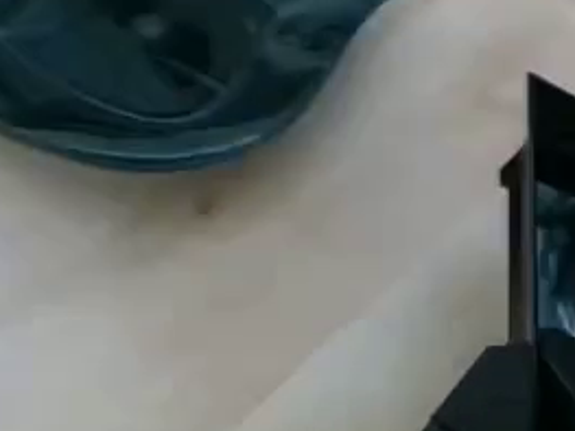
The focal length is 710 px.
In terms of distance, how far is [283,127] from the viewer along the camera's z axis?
0.158 meters

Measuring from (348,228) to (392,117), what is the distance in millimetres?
30

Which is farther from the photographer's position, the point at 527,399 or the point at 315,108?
the point at 315,108

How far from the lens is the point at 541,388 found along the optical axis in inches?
3.25

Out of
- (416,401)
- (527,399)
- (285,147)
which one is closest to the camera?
(527,399)

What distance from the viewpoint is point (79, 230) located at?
0.161 metres

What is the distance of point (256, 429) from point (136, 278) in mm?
40

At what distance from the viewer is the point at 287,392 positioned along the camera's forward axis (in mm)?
149

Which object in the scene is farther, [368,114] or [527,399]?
[368,114]

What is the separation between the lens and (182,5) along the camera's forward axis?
166 mm

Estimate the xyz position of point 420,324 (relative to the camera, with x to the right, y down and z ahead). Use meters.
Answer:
(0.029, 0.024, 0.152)

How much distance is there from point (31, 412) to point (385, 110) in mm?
97

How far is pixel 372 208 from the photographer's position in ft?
0.531

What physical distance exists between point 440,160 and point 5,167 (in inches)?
3.67

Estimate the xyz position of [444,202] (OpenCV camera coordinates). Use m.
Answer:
(0.036, -0.003, 0.162)

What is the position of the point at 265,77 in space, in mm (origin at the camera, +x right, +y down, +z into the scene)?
(-4, -30, 162)

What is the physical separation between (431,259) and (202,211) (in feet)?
0.168

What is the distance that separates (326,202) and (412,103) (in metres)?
0.033

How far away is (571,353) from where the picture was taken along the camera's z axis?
88 millimetres

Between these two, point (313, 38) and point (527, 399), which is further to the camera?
point (313, 38)

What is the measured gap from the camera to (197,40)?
164 mm

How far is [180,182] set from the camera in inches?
6.48

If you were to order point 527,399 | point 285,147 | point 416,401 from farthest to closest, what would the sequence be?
point 285,147, point 416,401, point 527,399
